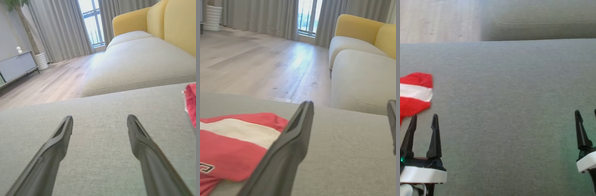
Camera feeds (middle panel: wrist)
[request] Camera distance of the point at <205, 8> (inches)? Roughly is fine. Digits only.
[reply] 109
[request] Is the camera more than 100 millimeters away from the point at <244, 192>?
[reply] No.
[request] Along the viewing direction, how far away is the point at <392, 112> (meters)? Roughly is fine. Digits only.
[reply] 0.09
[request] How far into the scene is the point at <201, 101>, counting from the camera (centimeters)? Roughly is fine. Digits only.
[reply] 44
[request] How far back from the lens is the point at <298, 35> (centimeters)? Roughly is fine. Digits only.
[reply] 371
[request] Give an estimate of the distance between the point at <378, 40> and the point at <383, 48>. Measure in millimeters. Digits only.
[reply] 337
